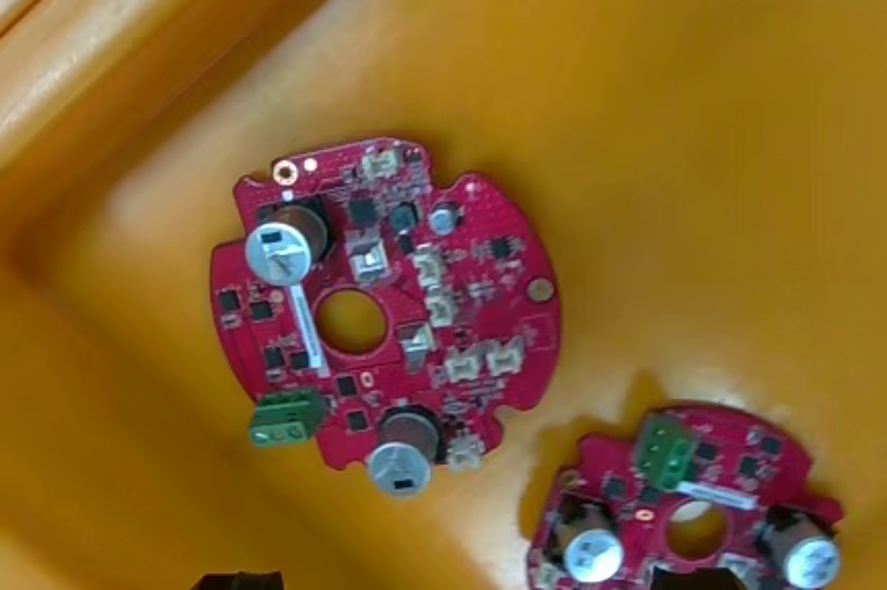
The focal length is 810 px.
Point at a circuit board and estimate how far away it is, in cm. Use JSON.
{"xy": [746, 469], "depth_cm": 23.3}
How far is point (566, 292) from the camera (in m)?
0.219
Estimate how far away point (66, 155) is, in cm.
16.4
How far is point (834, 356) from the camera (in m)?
0.229
